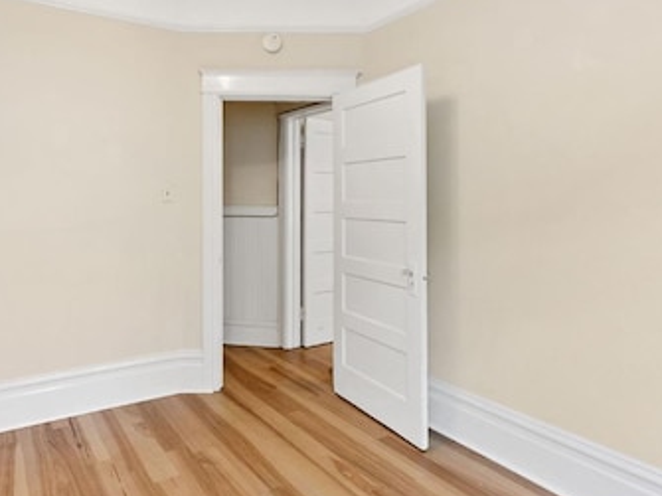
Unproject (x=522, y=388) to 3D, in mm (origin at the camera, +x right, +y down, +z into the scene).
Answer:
(841, 632, 2525)

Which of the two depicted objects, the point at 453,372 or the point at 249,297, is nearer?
the point at 453,372

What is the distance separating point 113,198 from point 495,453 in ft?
8.01

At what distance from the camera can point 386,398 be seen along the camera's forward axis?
288 centimetres

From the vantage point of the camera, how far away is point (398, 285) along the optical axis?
2759mm

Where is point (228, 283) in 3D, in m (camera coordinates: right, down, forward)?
(-0.94, 0.30, 4.30)

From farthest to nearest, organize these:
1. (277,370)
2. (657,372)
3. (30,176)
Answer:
(277,370) > (30,176) > (657,372)

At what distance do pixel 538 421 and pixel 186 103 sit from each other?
254 cm

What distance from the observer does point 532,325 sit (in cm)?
247

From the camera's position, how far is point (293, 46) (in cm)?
314

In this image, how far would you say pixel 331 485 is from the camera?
7.53 ft

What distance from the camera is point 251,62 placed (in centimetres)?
308

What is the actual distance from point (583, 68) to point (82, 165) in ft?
8.28

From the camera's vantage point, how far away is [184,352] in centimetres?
315

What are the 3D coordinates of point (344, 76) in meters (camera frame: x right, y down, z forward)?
(0.06, -1.12, 3.21)

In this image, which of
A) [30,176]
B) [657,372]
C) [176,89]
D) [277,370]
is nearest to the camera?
[657,372]

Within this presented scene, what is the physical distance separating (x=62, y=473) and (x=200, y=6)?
8.93 feet

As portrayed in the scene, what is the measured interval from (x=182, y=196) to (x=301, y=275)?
1.50 meters

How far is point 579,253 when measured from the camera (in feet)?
7.48

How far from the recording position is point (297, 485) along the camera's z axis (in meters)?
2.27

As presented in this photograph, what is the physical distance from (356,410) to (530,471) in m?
0.96

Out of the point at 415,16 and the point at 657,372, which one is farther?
the point at 415,16
